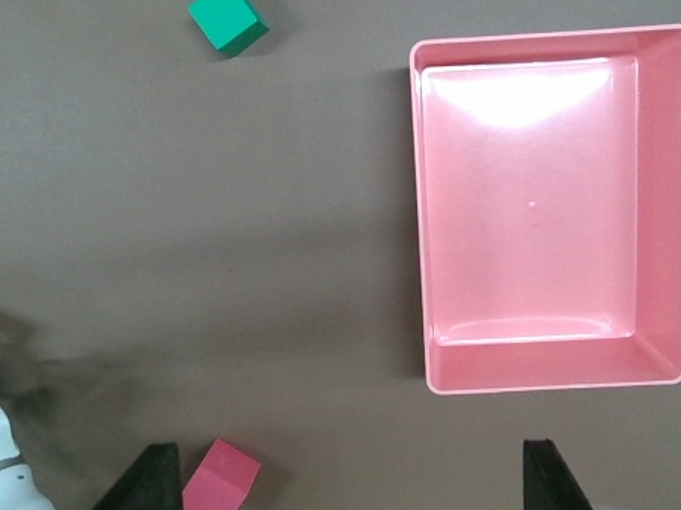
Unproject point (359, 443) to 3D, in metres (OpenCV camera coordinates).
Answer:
(0.023, 0.215, 0.674)

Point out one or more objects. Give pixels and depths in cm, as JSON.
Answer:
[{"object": "pink bin", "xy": [666, 196], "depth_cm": 51.9}]

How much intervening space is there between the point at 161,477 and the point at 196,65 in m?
0.54

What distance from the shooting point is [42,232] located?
666mm

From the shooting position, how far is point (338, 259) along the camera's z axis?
2.072ft

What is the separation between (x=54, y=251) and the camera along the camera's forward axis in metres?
0.67

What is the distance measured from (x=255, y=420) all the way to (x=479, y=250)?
32.1 centimetres

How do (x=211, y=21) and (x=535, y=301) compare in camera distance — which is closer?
(x=211, y=21)

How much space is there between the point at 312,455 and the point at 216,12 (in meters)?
0.48

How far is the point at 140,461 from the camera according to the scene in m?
0.14

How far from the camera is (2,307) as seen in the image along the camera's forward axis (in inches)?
27.21

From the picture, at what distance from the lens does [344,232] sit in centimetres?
62.5

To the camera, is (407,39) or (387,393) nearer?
(407,39)

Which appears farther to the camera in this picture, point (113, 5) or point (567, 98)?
point (113, 5)

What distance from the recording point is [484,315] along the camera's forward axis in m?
0.62

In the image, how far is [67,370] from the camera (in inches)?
27.51

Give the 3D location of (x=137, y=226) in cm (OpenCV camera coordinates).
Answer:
(-21.8, -3.2, 65.1)

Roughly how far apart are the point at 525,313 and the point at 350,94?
0.978ft
